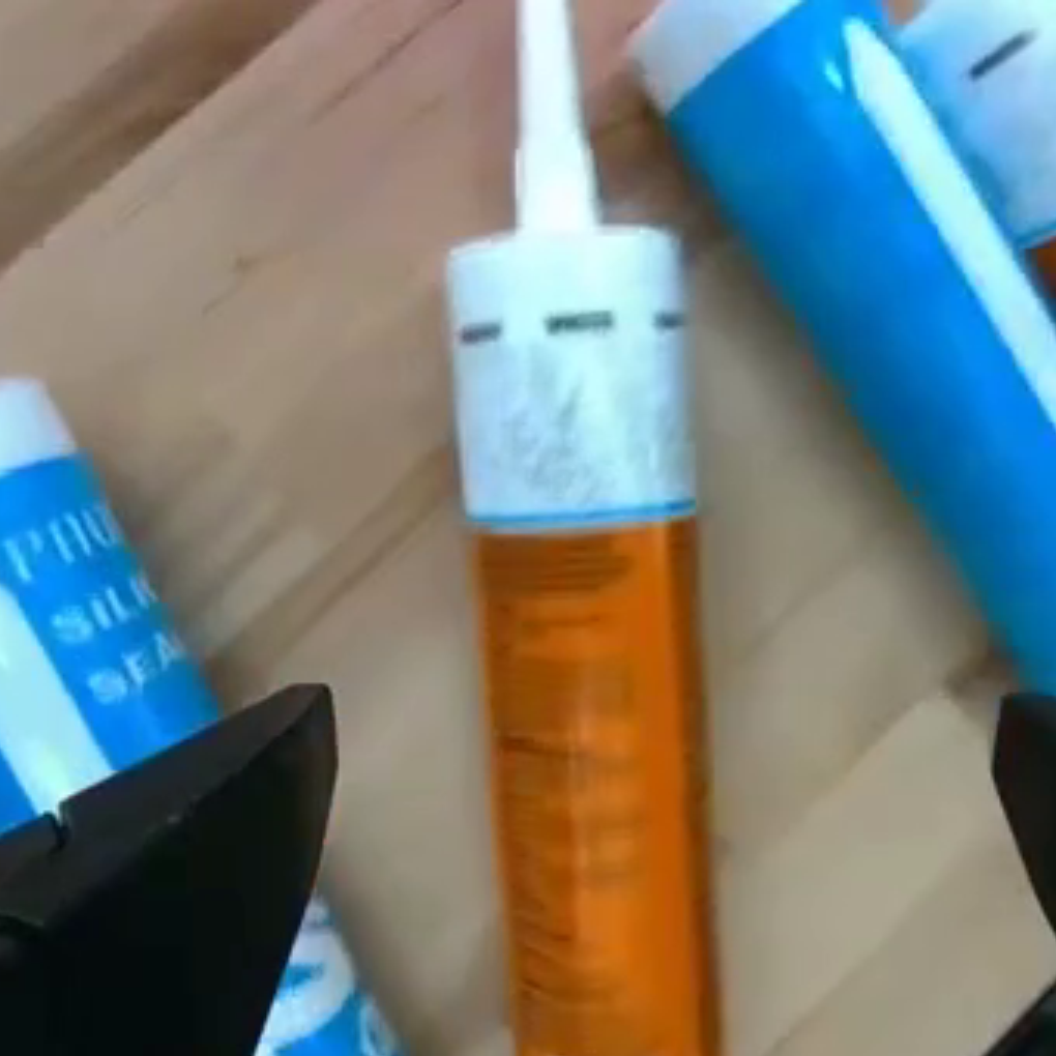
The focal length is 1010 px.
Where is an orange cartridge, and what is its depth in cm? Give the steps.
Location: (588, 700)
Edge pixels: (476, 566), (696, 555)
Span in pixels = √((696 - 476)² + (566 - 555)²) = 220 px
True span ≈ 4.6 cm
Distance = focal length · true span / span in pixels = 1010 · 4.6 / 220 = 21.1 cm
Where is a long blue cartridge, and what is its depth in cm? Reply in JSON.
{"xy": [945, 343], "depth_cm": 21.7}
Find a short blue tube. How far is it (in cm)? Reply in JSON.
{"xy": [63, 622], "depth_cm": 18.6}
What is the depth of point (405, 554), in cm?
23.9
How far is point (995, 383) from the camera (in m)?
0.216
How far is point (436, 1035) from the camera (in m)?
0.254
